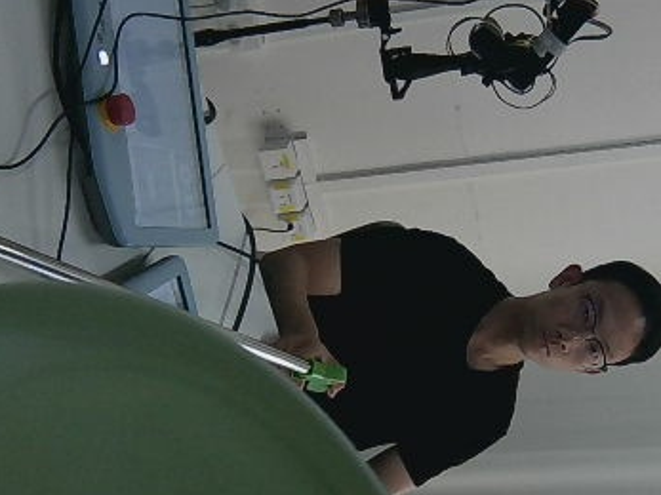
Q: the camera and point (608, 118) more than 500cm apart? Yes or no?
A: no
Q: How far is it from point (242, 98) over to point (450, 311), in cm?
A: about 112.6cm
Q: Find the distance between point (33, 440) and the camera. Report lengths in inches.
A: about 8.7in
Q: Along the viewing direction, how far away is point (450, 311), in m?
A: about 1.587m
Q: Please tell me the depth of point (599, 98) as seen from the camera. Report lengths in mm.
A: about 2260mm
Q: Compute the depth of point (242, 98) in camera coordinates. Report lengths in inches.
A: about 97.7in
